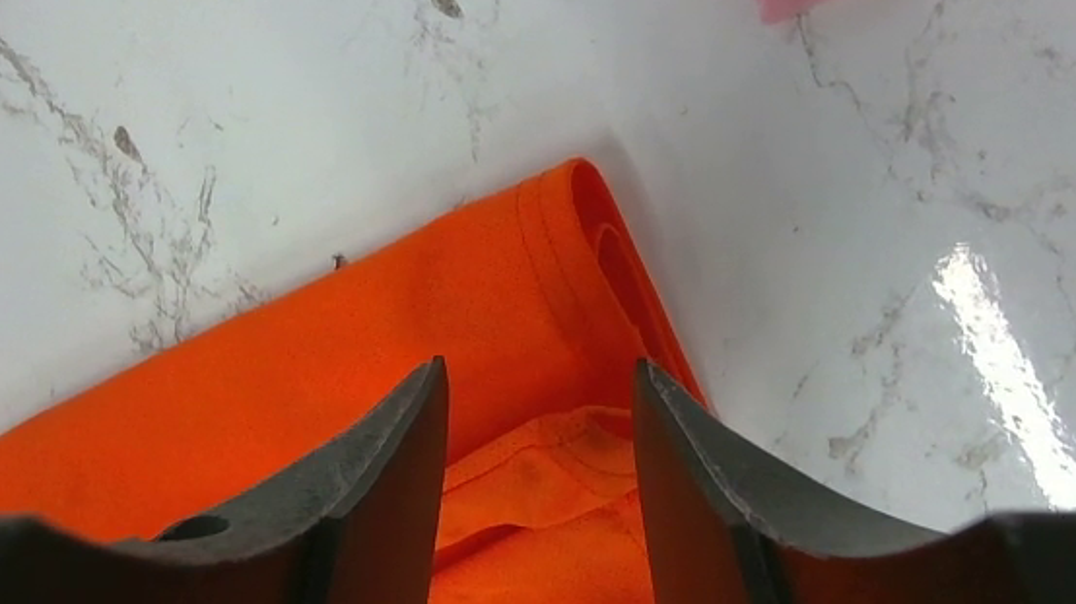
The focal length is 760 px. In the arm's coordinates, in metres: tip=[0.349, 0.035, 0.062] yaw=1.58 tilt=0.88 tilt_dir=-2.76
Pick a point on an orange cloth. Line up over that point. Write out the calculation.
Orange cloth: pixel (527, 288)
Spot straight below the gripper: (592, 360)
Error right in the image ≈ -0.014 m
Error up in the image ≈ 0.017 m
Image right, in the arm's axes = (cos(yaw), sin(yaw)) = (cos(1.58), sin(1.58)) = (-0.009, 1.000)
Image up, in the arm's axes = (-sin(yaw), cos(yaw)) = (-1.000, -0.009)
Move = error right * image right + error up * image up = -0.014 * (-0.009, 1.000) + 0.017 * (-1.000, -0.009) = (-0.017, -0.014) m
Goal = tip + move = (0.349, 0.035) + (-0.017, -0.014) = (0.332, 0.021) m
Length of the move = sqrt((-0.017)^2 + (-0.014)^2) = 0.022 m
Lined up before moving (within 0.02 m)? 0.022 >= 0.02, so no
